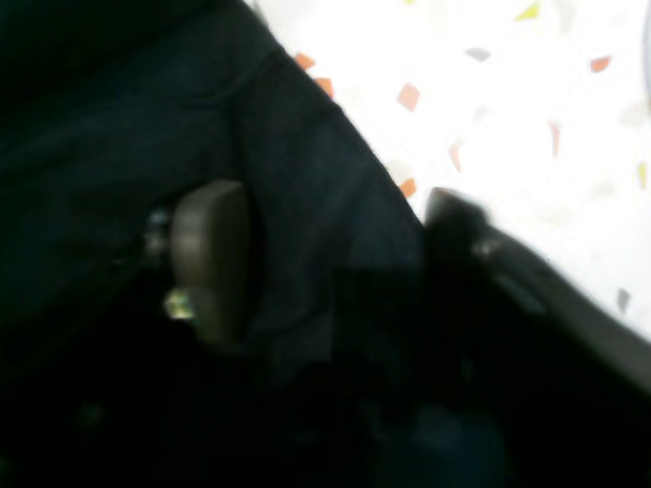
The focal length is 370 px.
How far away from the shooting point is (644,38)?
4.73 inches

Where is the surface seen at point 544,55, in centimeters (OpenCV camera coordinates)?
(7.2, -6.2, 12.0)

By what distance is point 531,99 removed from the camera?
4.73 inches

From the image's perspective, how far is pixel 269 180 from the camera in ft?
0.344

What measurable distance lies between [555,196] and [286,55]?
0.097 meters

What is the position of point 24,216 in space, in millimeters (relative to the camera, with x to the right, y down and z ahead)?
(-84, -8, 104)

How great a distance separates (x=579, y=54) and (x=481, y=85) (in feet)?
0.113

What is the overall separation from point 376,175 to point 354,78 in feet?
0.124

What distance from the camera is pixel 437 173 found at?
12.0 cm

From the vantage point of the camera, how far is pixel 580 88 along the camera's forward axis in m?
0.120

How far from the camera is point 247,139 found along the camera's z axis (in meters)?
0.106

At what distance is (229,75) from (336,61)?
35 millimetres

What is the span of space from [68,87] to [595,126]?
6.41 inches

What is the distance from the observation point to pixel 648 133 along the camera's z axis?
0.394ft

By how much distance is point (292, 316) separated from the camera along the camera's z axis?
0.102 m

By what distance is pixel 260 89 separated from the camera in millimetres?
106

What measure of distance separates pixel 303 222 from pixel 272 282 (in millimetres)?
19

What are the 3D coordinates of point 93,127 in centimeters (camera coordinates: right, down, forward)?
(-6.7, -3.4, 10.7)
